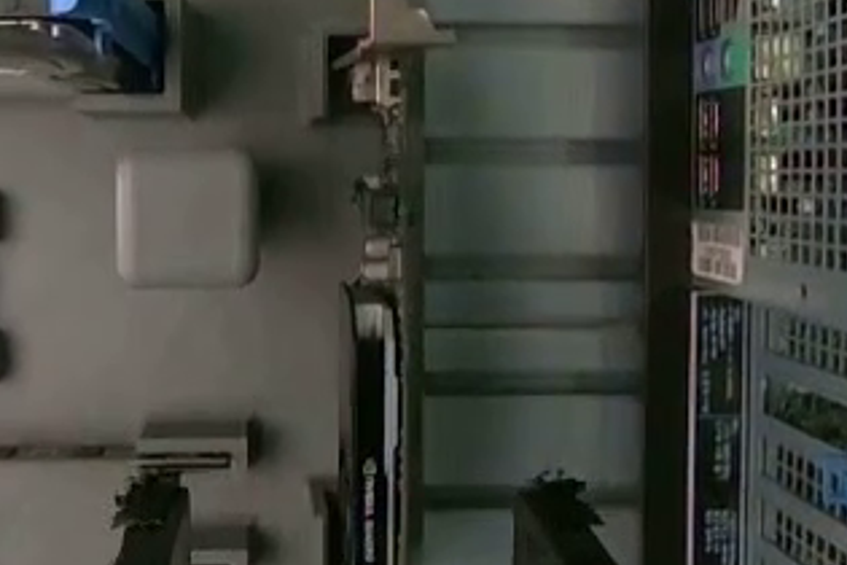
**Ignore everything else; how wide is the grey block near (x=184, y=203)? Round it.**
~3 centimeters

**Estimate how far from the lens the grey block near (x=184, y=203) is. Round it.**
~22 centimeters

